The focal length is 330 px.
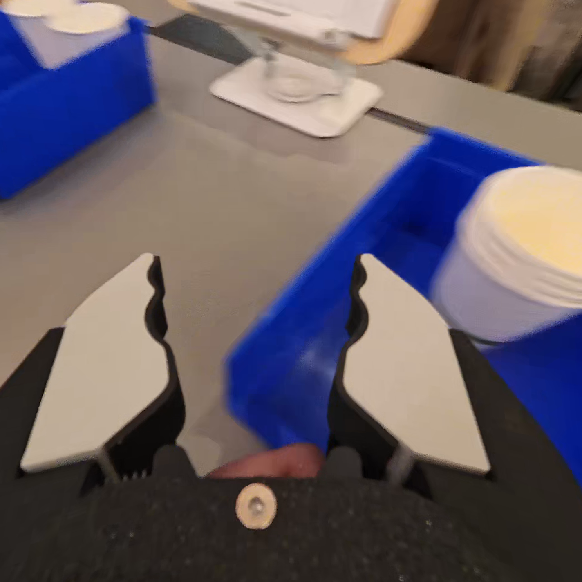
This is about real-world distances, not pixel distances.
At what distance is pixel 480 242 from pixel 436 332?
0.497 ft

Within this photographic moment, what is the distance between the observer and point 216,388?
270 millimetres

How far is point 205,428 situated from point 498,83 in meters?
1.44

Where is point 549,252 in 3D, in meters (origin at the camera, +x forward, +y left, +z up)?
(0.196, -0.141, 0.022)

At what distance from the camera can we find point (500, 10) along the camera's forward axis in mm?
1019

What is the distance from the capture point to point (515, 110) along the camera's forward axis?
508mm

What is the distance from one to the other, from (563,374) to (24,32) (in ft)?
2.35

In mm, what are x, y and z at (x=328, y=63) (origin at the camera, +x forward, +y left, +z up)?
(562, -61, 392)

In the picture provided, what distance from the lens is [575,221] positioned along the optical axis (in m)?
0.20

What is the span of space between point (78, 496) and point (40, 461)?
11 millimetres

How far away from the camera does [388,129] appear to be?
0.47m

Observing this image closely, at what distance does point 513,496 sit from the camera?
0.06m

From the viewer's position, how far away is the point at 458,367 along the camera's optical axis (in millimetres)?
82

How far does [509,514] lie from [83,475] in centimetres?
7.0

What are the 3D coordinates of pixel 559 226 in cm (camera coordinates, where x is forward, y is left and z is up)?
(20.3, -15.2, 3.7)

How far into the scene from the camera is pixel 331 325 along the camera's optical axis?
30.6 cm

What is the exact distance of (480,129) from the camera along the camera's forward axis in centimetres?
48.1

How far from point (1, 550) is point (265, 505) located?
0.126 feet
